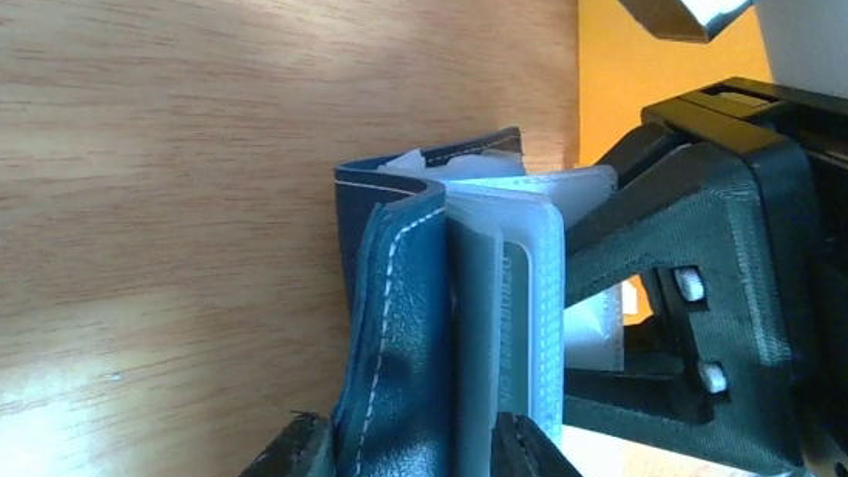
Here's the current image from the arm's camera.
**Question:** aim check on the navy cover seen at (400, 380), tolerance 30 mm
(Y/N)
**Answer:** Y

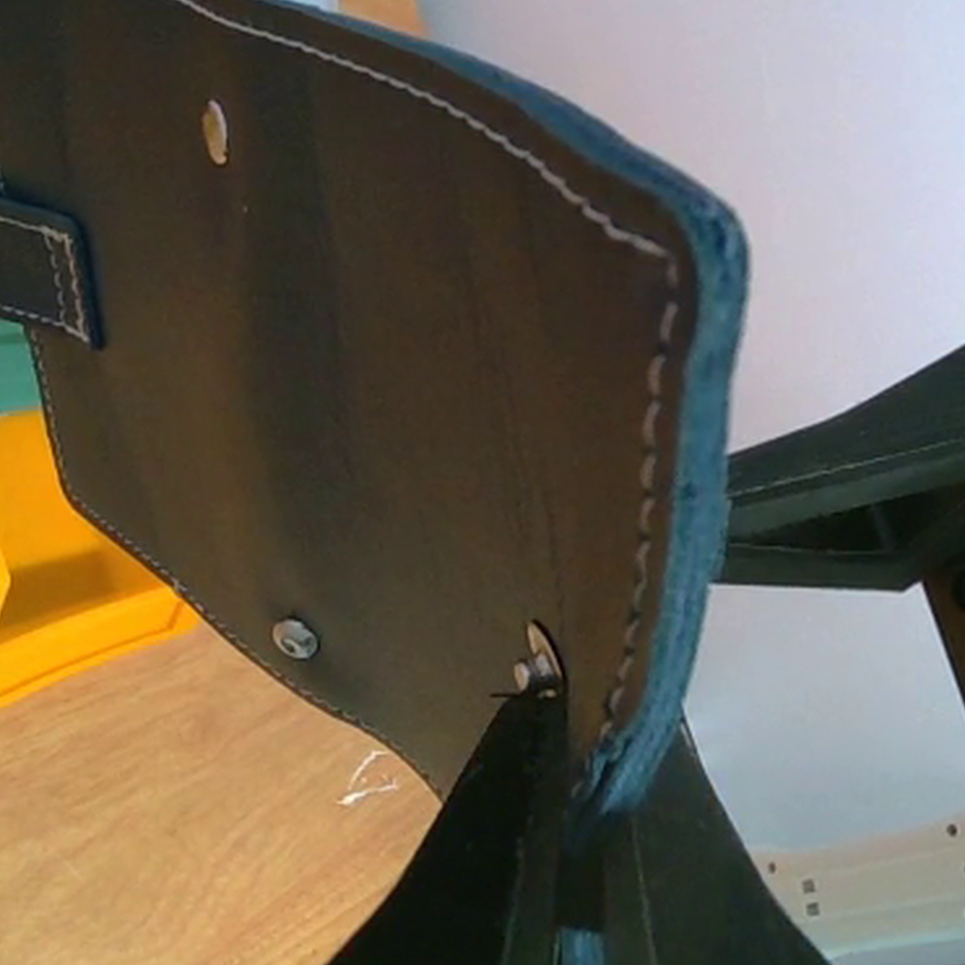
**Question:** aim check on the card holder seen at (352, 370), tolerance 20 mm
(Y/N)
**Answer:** N

